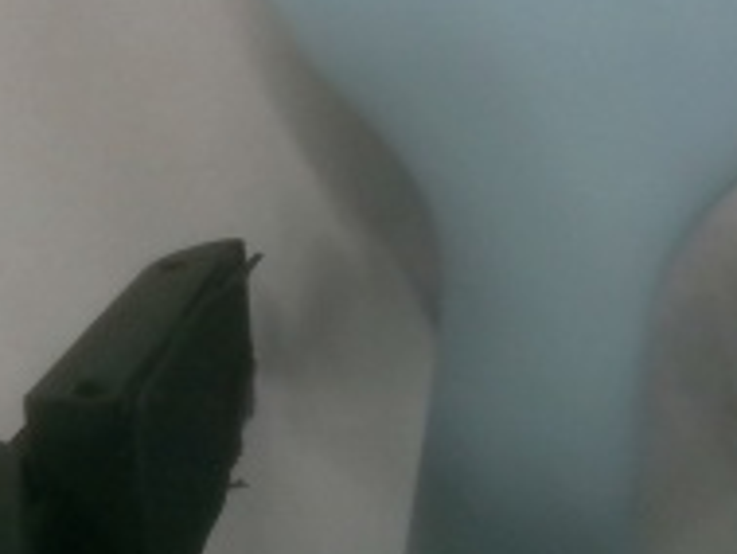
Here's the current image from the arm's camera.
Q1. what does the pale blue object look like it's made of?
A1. it looks like smooth plastic or something similar, though the photo is too blurry to be sure.

Q2. Report the depth value at point (72, 333). A rough figure will do. Tell me briefly.
A2. 12cm or so.

Q3. Tell me whether point (263, 516) is closer to the camera than the spot at (586, 64).
A3. Nope

Q4. How far away does point (563, 212) sit from the point where this was shot? A rough figure will do. Answer in a sentence.
A4. The depth is 7cm.

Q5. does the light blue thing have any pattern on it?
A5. no, it looks smooth and plain, with no pattern that i can see.

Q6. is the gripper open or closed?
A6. i can't tell for sure, since only one dark finger is clearly in view.

